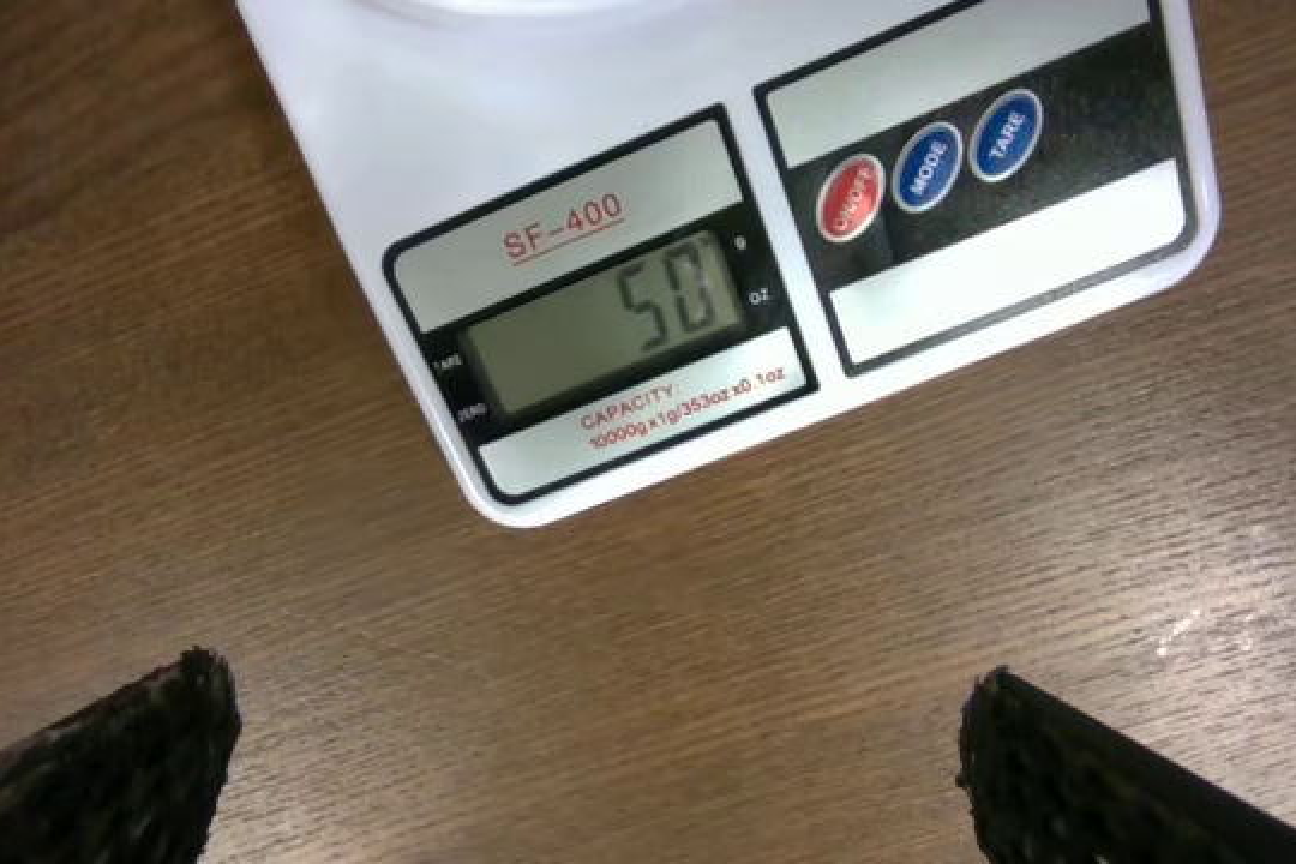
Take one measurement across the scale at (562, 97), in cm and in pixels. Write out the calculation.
True size ~ 15.9 cm
Edges: (354, 264), (1196, 264)
Size in the image = 1196 - 354 = 842 px
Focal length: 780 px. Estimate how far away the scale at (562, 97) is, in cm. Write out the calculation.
Depth = focal length * true size / size in the image = 780 * 15.9 / 842 = 14.7 cm
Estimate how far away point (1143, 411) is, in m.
0.165
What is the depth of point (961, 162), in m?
0.140
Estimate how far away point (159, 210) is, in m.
0.168
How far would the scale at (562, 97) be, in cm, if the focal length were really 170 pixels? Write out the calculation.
Depth = focal length * true size / size in the image = 170 * 15.9 / 842 = 3.2 cm
